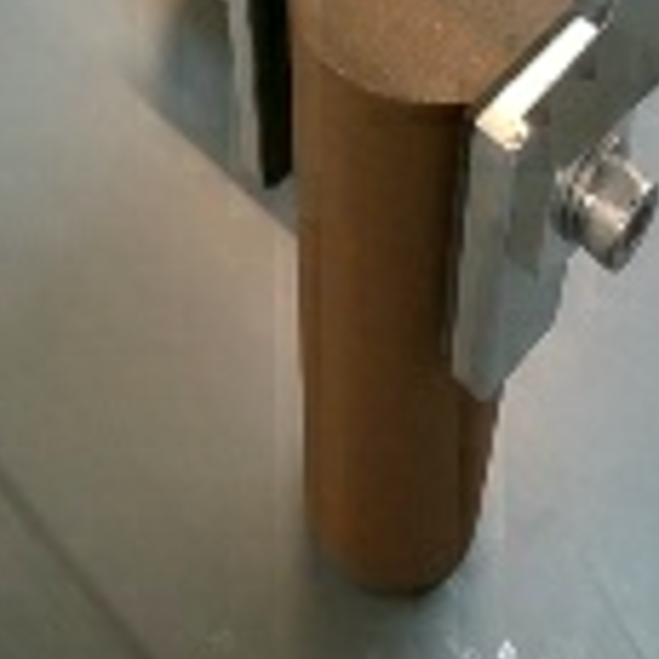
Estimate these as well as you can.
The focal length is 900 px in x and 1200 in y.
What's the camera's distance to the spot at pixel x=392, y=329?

0.145 metres.

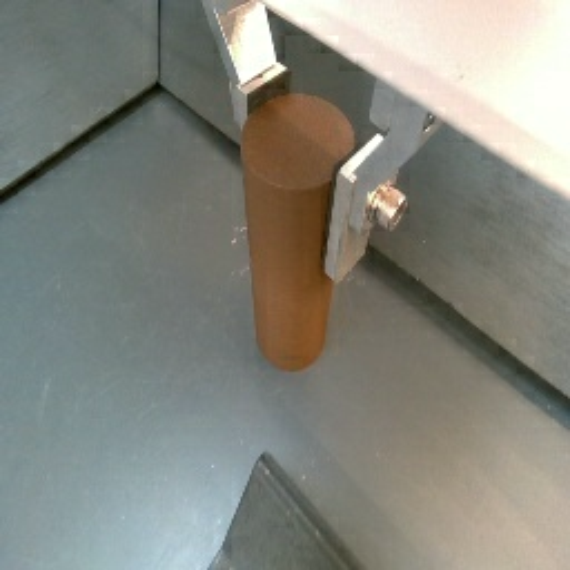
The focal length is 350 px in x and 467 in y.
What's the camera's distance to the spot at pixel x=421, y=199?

0.204 metres.

